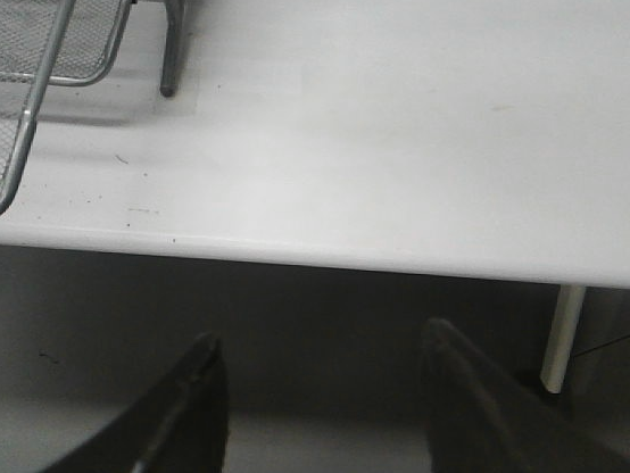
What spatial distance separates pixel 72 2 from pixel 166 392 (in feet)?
0.899

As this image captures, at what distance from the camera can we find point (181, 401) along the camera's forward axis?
0.281 feet

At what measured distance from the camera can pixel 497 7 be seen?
442 millimetres

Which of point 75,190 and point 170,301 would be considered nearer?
point 75,190

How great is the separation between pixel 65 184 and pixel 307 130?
0.169m

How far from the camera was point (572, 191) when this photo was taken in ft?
1.264

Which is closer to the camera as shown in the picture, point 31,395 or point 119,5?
point 119,5

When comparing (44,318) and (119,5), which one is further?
(44,318)

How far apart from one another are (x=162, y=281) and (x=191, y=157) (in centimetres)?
71.4

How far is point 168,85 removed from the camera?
1.312 feet

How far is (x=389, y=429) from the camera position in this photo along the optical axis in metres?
1.028

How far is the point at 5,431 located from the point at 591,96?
1070mm

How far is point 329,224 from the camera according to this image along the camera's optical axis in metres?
0.373

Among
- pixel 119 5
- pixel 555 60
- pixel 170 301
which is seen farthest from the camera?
pixel 170 301

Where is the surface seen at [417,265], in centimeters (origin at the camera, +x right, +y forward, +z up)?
(6.7, 36.7, -1.9)

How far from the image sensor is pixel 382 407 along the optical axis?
1.040m

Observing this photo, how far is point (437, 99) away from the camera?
41.0cm

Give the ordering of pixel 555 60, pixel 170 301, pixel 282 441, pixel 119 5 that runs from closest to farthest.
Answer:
1. pixel 119 5
2. pixel 555 60
3. pixel 282 441
4. pixel 170 301

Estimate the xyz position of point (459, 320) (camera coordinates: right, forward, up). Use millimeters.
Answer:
(276, 1074, -159)

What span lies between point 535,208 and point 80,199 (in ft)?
1.001

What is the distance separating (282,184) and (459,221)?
12.2cm

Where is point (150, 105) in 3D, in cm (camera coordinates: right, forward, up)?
(-11.8, 40.2, 9.5)

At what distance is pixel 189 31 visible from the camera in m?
0.426
